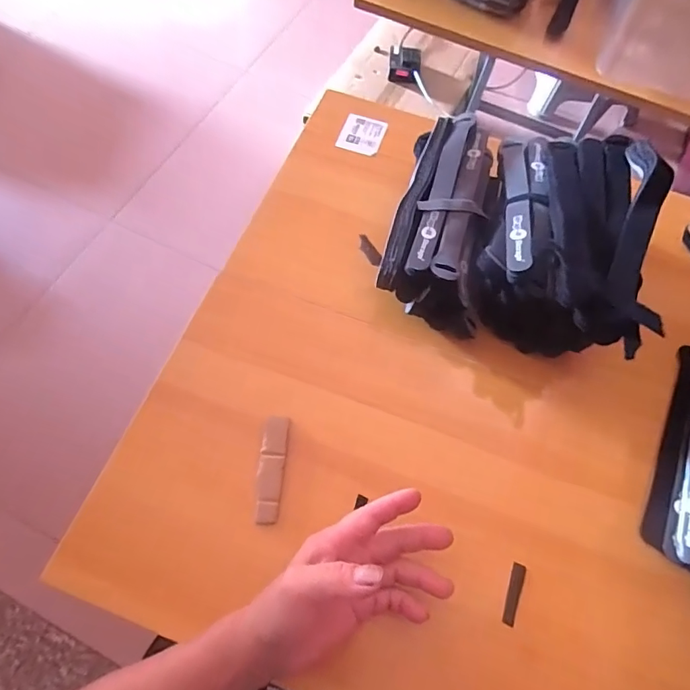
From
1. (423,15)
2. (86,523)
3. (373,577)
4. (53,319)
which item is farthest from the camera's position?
(53,319)

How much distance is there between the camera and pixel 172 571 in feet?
1.551

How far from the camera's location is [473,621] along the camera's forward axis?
0.502m

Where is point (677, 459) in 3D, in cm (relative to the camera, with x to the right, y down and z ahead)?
(29.0, 10.0, 41.0)

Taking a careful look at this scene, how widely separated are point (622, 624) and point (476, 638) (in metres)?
0.141

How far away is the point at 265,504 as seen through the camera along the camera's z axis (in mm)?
378

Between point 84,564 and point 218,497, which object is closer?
point 84,564

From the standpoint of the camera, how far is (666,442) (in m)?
0.420

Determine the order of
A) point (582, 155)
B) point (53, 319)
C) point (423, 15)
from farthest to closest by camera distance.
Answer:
point (53, 319), point (423, 15), point (582, 155)

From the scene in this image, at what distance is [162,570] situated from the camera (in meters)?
0.462

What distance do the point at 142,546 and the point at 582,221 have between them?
1.594 feet

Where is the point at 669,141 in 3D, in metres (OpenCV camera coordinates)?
(0.887, -0.556, 1.283)

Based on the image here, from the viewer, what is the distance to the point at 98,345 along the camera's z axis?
3.775ft

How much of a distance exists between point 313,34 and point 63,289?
1.003 m

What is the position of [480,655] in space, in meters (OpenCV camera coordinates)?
(0.141, 0.322, 0.485)

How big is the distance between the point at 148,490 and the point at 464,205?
396 mm

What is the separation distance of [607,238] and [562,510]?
295mm

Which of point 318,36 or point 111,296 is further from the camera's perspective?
point 318,36

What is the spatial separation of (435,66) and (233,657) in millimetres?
1179

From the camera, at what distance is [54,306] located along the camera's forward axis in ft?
3.239

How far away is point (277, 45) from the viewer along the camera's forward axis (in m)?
1.349

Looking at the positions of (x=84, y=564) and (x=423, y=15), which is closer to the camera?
(x=84, y=564)

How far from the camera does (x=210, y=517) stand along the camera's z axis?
49.6 cm
